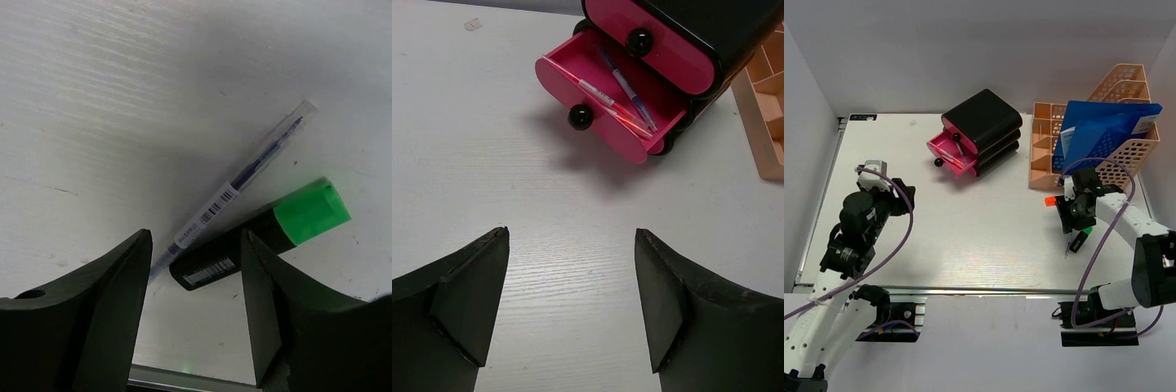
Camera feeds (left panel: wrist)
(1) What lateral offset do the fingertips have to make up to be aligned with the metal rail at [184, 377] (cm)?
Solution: Left: 1.5cm.
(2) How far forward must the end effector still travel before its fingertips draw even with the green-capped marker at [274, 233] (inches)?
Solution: 0.5in.
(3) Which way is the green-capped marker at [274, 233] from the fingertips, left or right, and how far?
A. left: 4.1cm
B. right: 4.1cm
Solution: B
